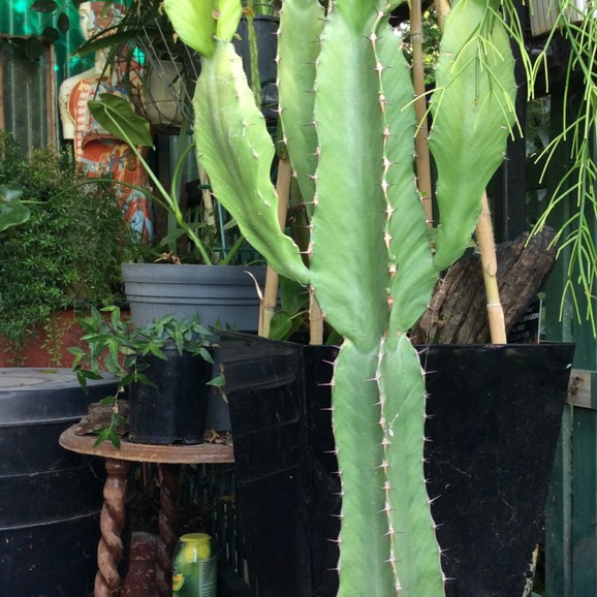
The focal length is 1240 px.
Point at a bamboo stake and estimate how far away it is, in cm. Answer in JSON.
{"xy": [419, 104], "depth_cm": 157.3}
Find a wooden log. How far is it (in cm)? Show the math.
Location: (471, 297)
Edge pixels: (414, 342), (555, 234)
Size in pixels = sqrt((555 - 414)**2 + (342 - 234)**2) = 178 px
True size ~ 22.5 cm
Depth = focal length * true size / size in pixels = 1240 * 22.5 / 178 = 156.7 cm
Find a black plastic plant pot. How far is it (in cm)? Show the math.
Location: (170, 400)
Edge pixels: (152, 443), (189, 353)
Size in pixels = sqrt((189 - 152)**2 + (443 - 353)**2) = 97 px
True size ~ 14.7 cm
Depth = focal length * true size / size in pixels = 1240 * 14.7 / 97 = 187.9 cm
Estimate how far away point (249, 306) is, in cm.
210.1
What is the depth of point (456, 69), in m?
1.44
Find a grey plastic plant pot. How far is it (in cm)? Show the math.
Location: (197, 299)
Edge pixels: (156, 263), (230, 427)
Size in pixels = sqrt((230 - 156)**2 + (427 - 263)**2) = 180 px
True size ~ 30.0 cm
Depth = focal length * true size / size in pixels = 1240 * 30.0 / 180 = 206.7 cm
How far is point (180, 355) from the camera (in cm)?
188.5
